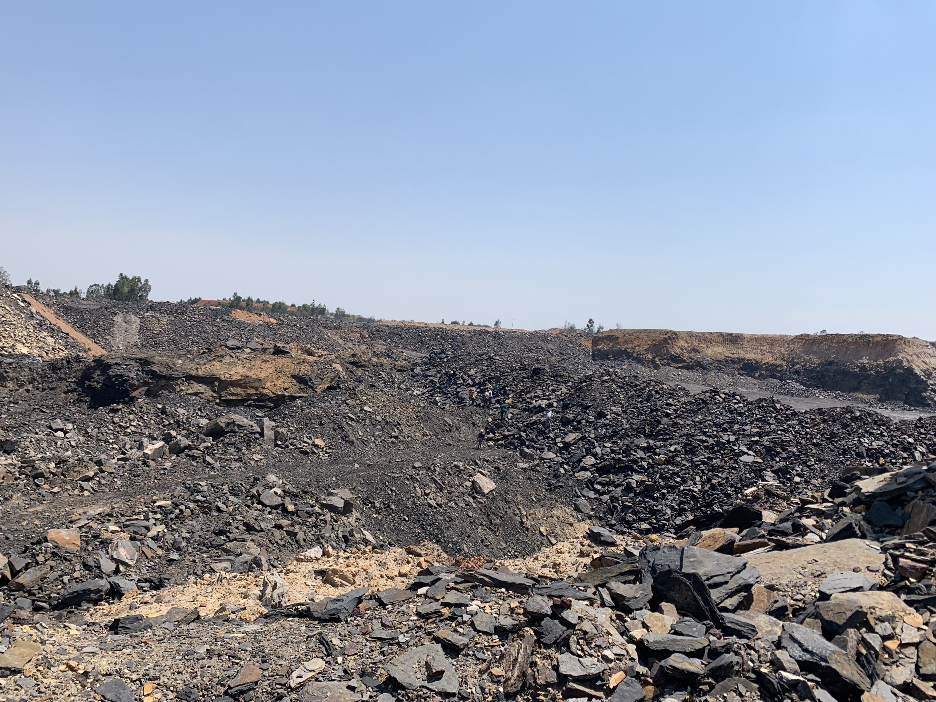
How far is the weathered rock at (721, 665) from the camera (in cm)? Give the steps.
Edges: (707, 677), (740, 656)
True size ≈ 21.0 cm
Apparent size = sqrt((740 - 707)^2 + (677 - 656)^2) = 39 px
Focal length ≈ 700 px
Depth = focal length * true size / apparent size = 700 * 21.0 / 39 = 376.9 cm
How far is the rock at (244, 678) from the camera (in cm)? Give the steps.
Edges: (256, 666), (232, 695)
True size ≈ 20.9 cm
Apparent size = sqrt((256 - 232)^2 + (695 - 666)^2) = 38 px
Depth = focal length * true size / apparent size = 700 * 20.9 / 38 = 385.0 cm
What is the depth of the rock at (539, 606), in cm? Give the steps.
Edges: (523, 607), (551, 607)
True size ≈ 19.1 cm
Apparent size = 551 - 523 = 28 px
Depth = focal length * true size / apparent size = 700 * 19.1 / 28 = 477.5 cm
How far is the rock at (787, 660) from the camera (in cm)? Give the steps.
Edges: (774, 650), (797, 674)
True size ≈ 20.6 cm
Apparent size = sqrt((797 - 774)^2 + (674 - 650)^2) = 33 px
Depth = focal length * true size / apparent size = 700 * 20.6 / 33 = 437.0 cm
